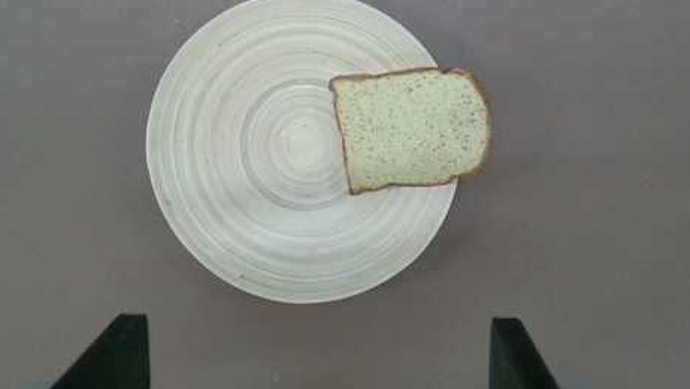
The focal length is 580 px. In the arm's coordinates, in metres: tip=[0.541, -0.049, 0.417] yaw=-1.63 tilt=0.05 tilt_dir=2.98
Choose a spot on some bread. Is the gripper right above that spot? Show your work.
Bread: at (415, 124)
Going straight down, the gripper lands at: (349, 119)
Error right in the picture ~ 0.060 m
Error up in the picture ~ -0.003 m
Picture right, in the arm's axes = (cos(yaw), sin(yaw)) = (cos(-1.63), sin(-1.63)) = (-0.059, -0.998)
Picture up, in the arm's axes = (-sin(yaw), cos(yaw)) = (0.998, -0.059)
Move = error right * picture right + error up * picture up = 0.060 * (-0.059, -0.998) + (-0.003) * (0.998, -0.059) = (-0.007, -0.060) m
Goal = tip + move = (0.541, -0.049) + (-0.007, -0.060) = (0.534, -0.109) m
Length of the move = sqrt((-0.007)**2 + (-0.060)**2) = 0.060 m
Lined up (within 0.02 m)? 0.060 >= 0.02, so no
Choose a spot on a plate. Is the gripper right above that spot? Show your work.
Plate: at (242, 141)
Going straight down, the gripper lands at: (349, 119)
Error right in the picture ~ -0.108 m
Error up in the picture ~ -0.022 m
Picture right, in the arm's axes = (cos(yaw), sin(yaw)) = (cos(-1.63), sin(-1.63)) = (-0.059, -0.998)
Picture up, in the arm's axes = (-sin(yaw), cos(yaw)) = (0.998, -0.059)
Move = error right * picture right + error up * picture up = -0.108 * (-0.059, -0.998) + (-0.022) * (0.998, -0.059) = (-0.016, 0.109) m
Goal = tip + move = (0.541, -0.049) + (-0.016, 0.109) = (0.525, 0.060) m
Length of the move = sqrt((-0.016)**2 + 0.109**2) = 0.110 m
Lined up (within 0.02 m)? 0.110 >= 0.02, so no
